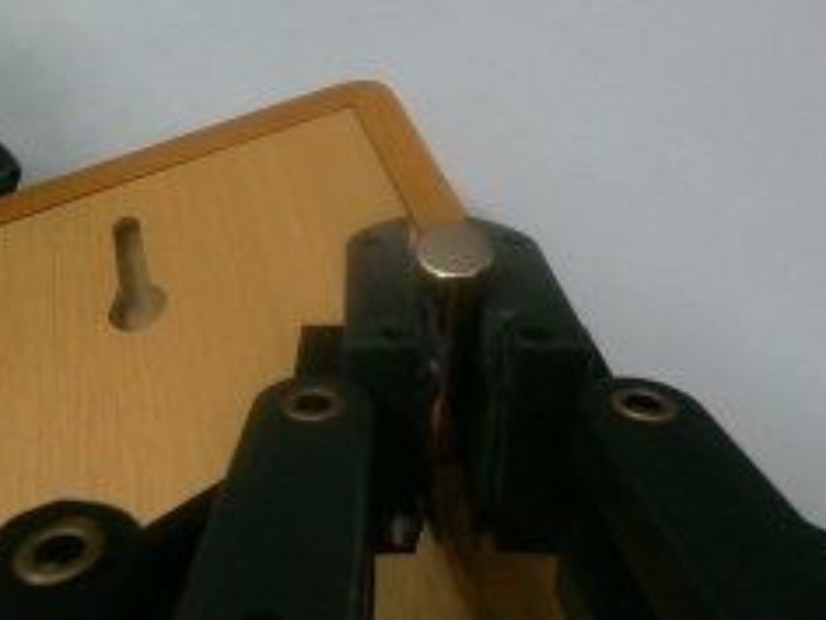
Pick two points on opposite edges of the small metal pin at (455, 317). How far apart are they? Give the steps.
Actual size ≈ 2.0 cm
Edge pixels: (455, 225), (455, 387)
Apparent size = 387 − 225 = 162 px
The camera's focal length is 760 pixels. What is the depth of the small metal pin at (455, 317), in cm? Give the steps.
Distance = focal length × actual size / apparent size = 760 × 2.0 / 162 = 9.4 cm
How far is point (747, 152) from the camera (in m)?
0.19
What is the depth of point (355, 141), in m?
0.15
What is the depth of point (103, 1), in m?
0.28
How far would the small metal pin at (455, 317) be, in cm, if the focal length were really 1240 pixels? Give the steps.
Distance = focal length × actual size / apparent size = 1240 × 2.0 / 162 = 15.3 cm
